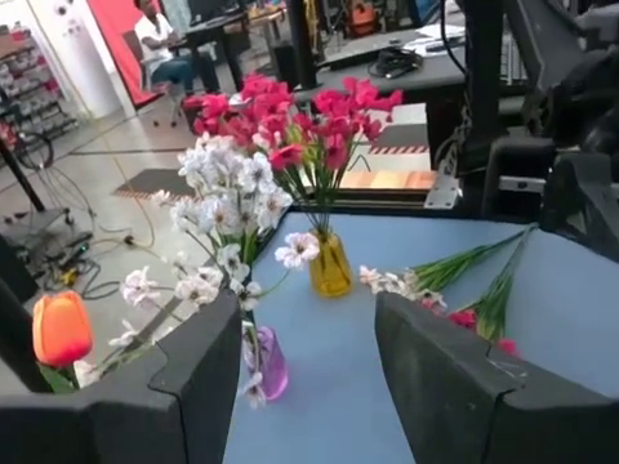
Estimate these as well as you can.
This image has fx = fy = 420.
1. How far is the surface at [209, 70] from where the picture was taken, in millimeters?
roughly 4608 mm
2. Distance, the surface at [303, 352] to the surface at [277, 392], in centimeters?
roughly 7.4 cm
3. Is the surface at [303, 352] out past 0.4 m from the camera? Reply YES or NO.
YES
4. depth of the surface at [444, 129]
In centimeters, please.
roughly 104.0 cm
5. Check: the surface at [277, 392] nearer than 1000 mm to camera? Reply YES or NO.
YES
